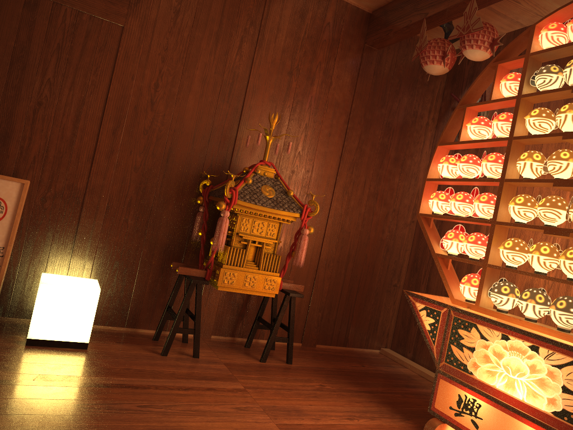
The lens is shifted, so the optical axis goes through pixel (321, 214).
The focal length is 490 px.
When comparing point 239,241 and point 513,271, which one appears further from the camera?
point 239,241

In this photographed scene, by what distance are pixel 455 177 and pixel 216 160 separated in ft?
5.01

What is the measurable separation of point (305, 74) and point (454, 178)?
1.29 m

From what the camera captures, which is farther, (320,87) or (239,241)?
(320,87)

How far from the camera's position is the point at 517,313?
9.94 feet

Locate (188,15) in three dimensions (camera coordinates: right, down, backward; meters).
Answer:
(-0.83, -1.25, -3.10)

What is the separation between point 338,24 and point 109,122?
5.70ft

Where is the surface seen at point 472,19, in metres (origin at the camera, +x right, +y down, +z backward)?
(0.77, -1.00, -2.52)

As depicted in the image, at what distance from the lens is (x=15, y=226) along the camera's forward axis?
8.67ft

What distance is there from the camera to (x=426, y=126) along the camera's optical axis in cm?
402

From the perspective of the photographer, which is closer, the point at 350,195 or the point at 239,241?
the point at 239,241

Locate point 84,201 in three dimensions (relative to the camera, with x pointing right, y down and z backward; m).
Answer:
(-1.38, -0.08, -2.89)

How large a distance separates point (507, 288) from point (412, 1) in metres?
1.98

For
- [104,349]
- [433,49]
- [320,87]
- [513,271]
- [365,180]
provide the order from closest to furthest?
1. [513,271]
2. [104,349]
3. [433,49]
4. [320,87]
5. [365,180]

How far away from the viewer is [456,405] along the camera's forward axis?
2.33 meters

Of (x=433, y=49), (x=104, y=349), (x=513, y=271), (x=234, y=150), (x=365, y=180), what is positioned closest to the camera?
(x=513, y=271)

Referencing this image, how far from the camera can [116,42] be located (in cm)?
292

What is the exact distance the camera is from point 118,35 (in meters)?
2.92

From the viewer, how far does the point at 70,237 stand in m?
2.88

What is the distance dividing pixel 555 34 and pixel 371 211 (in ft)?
5.94

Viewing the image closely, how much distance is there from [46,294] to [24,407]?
30.3 inches

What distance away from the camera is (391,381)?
3.19 metres

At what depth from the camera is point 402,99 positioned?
3888 mm
